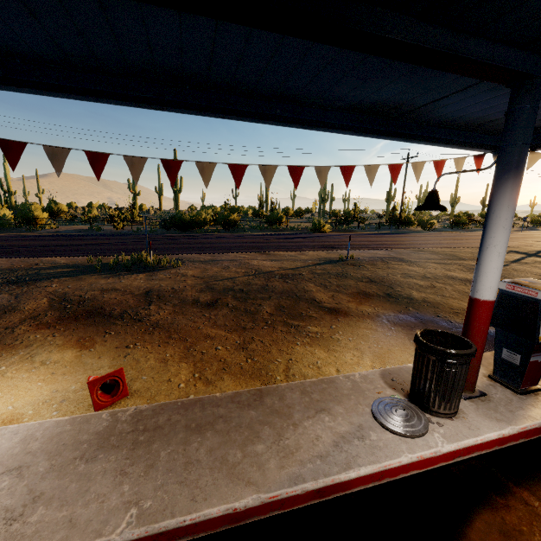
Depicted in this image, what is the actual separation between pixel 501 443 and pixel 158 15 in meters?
5.75

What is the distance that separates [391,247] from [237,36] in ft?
50.1

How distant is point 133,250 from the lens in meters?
13.2

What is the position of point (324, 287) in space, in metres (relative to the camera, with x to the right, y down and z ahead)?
(1.71, 0.54, 8.73)

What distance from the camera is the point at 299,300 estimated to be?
7.55 m

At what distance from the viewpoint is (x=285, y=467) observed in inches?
105

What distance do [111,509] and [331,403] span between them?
2.46 metres

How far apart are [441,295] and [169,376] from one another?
26.1ft

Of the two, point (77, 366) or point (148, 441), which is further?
point (77, 366)

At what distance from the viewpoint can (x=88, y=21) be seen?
267cm

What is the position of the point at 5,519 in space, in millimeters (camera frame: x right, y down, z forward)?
(-2043, 1926, 2160)

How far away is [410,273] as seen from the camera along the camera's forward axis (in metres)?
10.5

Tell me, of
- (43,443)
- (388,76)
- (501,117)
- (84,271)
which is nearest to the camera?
(43,443)

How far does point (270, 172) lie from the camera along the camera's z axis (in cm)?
462

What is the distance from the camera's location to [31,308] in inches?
252

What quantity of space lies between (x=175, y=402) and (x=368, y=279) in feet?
25.6

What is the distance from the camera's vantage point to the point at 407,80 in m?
3.58

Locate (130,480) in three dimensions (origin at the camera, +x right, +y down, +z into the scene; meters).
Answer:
(-1.25, 1.88, 2.49)

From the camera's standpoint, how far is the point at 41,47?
10.4 feet

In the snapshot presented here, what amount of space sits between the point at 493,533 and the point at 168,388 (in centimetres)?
377

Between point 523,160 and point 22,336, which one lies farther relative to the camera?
point 22,336

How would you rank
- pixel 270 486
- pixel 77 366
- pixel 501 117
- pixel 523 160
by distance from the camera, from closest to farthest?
pixel 270 486 < pixel 523 160 < pixel 77 366 < pixel 501 117

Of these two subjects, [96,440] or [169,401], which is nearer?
[96,440]
